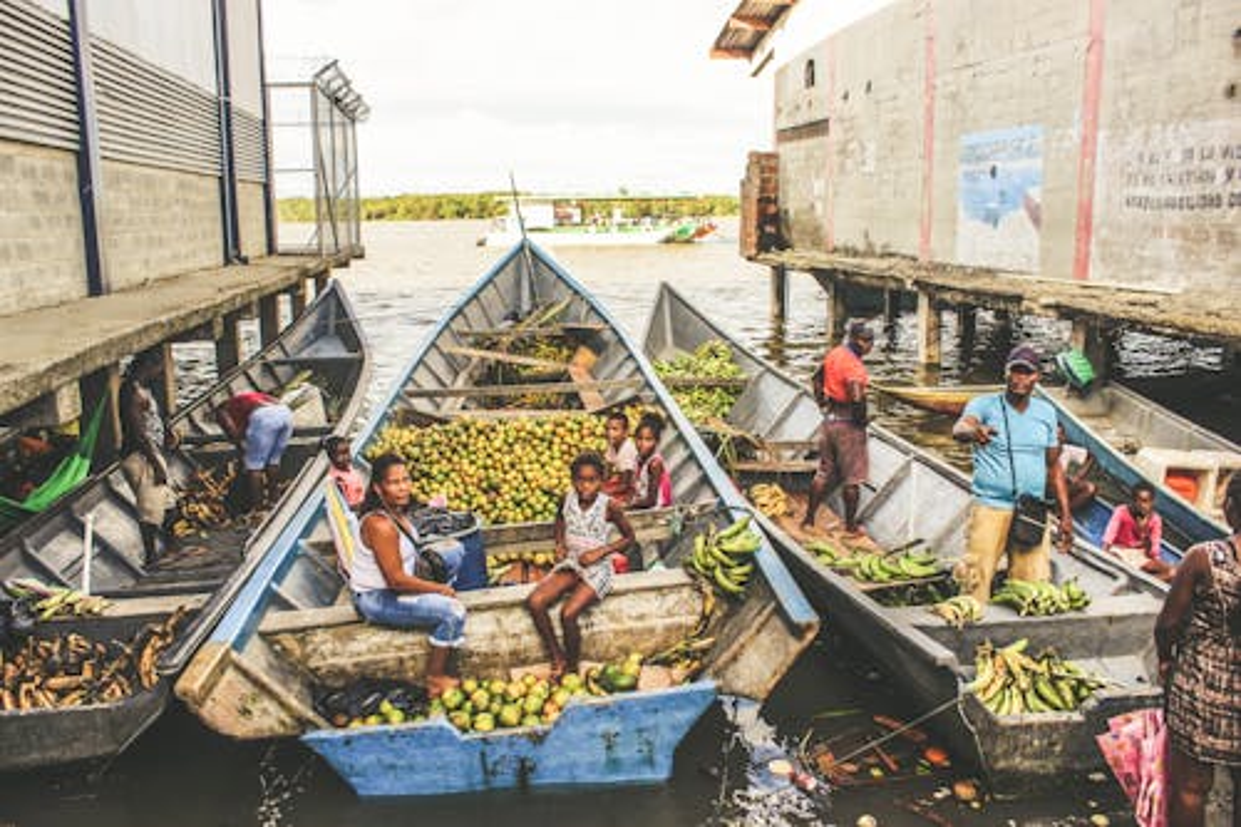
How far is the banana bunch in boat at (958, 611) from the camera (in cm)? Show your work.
Edge pixels: (931, 609), (985, 608)
Real span ≈ 33.0 cm
Apparent span = √((985 - 931)² + (609 - 608)²) = 54 px
Focal length ≈ 980 px
Depth = focal length · real span / apparent span = 980 · 33.0 / 54 = 598.9 cm
